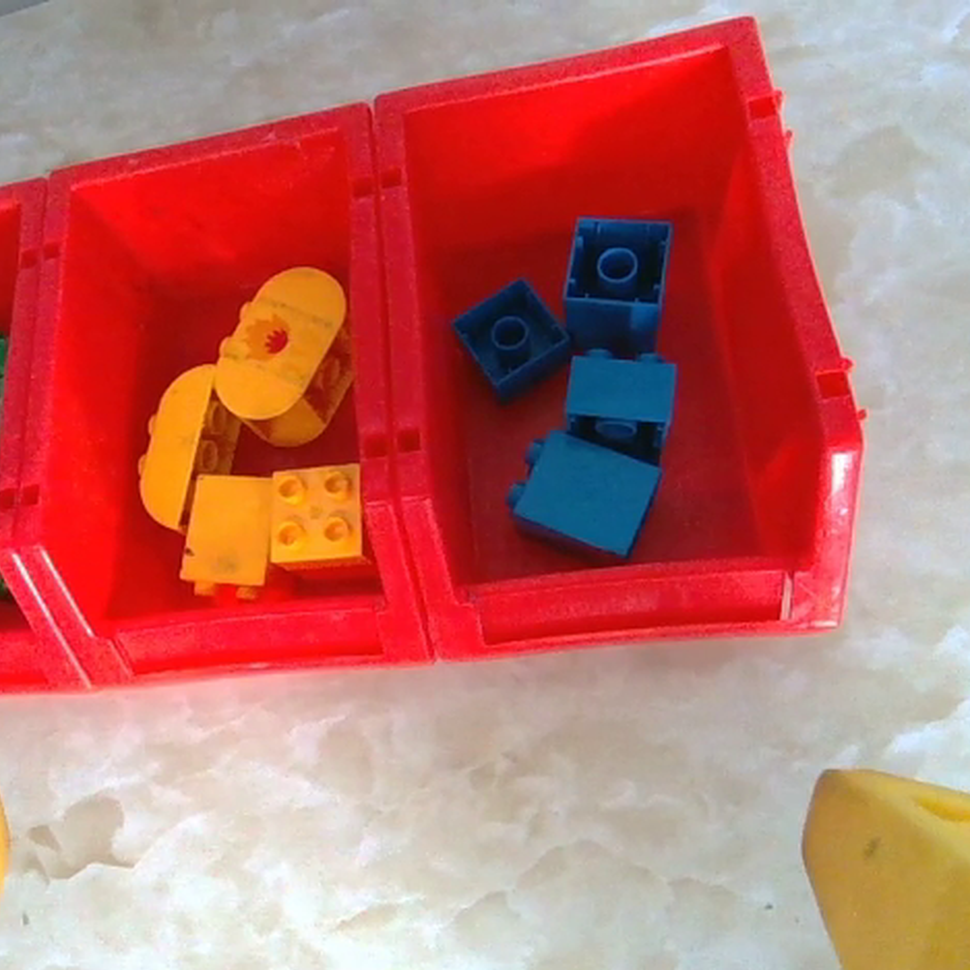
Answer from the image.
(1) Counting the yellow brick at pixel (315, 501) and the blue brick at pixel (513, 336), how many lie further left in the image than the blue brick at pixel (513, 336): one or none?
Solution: one
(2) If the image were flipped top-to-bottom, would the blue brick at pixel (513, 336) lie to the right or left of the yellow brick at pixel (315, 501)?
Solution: right
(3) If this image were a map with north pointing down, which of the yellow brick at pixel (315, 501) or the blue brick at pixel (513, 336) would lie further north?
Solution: the yellow brick
